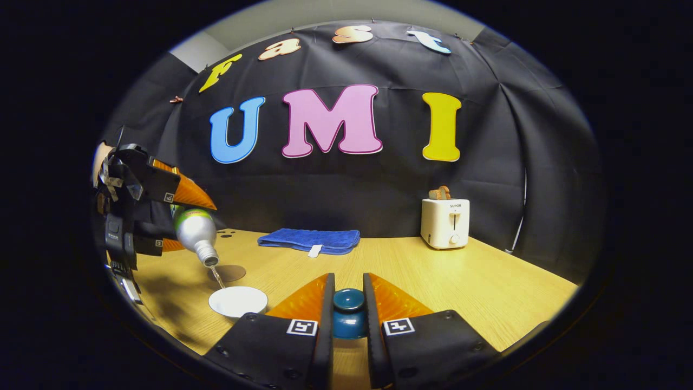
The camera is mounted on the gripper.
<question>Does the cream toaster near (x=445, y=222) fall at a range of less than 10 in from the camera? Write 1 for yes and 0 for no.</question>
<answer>0</answer>
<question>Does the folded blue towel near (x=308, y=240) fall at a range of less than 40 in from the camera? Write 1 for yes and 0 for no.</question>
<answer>1</answer>
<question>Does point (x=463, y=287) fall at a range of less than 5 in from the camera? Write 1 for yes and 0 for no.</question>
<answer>0</answer>
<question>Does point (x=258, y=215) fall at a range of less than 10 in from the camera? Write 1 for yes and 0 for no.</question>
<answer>0</answer>
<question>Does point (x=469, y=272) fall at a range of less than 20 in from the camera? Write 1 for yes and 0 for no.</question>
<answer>1</answer>
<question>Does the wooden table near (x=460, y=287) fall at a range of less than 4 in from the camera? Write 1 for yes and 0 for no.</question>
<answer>0</answer>
